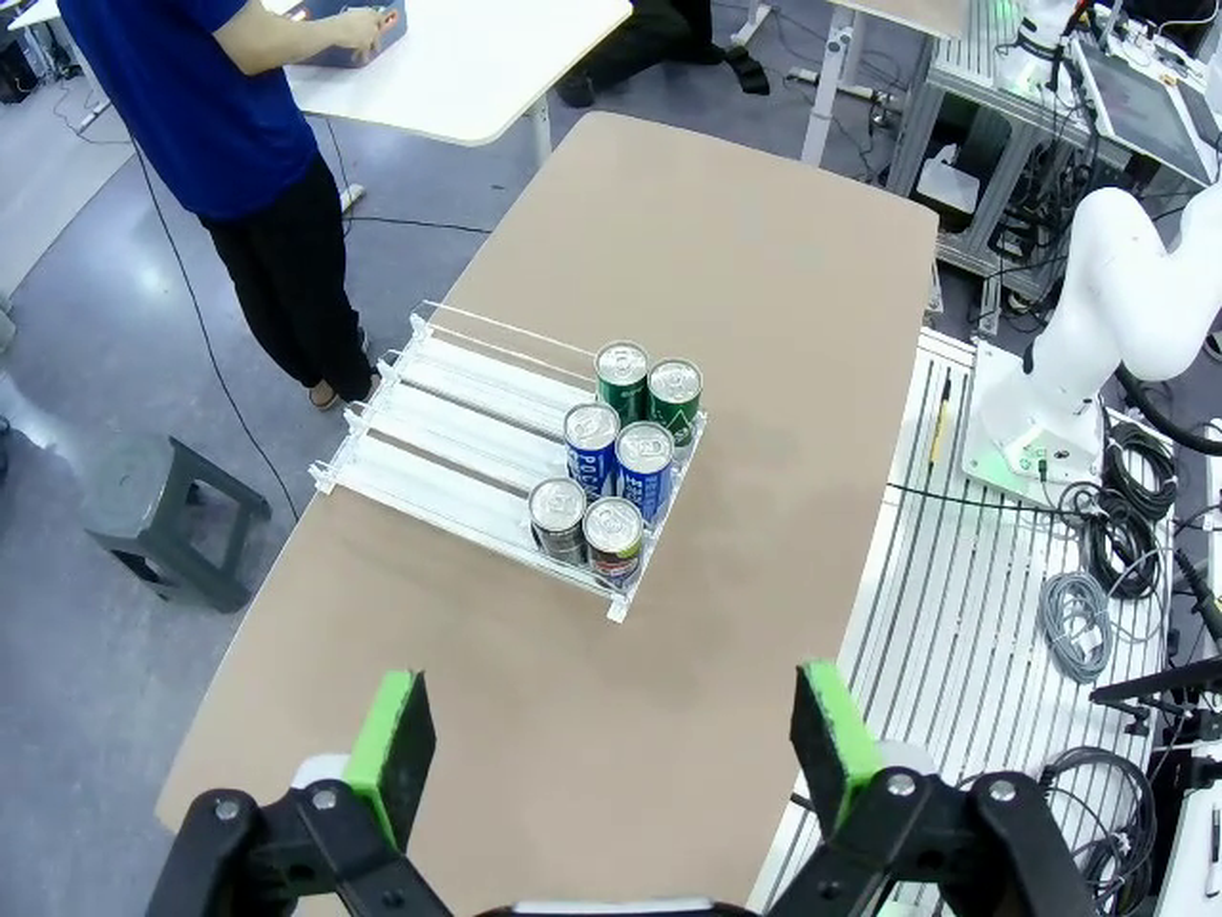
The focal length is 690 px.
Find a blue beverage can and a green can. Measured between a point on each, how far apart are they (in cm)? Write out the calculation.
Blue beverage can: pixel (646, 444), depth ≈ 60.1 cm
Green can: pixel (621, 363), depth ≈ 64.1 cm
Offset across the image ≈ 8.0 cm
Depth offset = 64.1 − 60.1 = 4.0 cm
Total distance = √(offset across the image² + depth offset²) = √(8.0² + 4.0²) = 8.9 cm
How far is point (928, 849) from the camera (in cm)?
8.7
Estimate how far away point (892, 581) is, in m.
0.82
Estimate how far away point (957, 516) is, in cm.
86.3
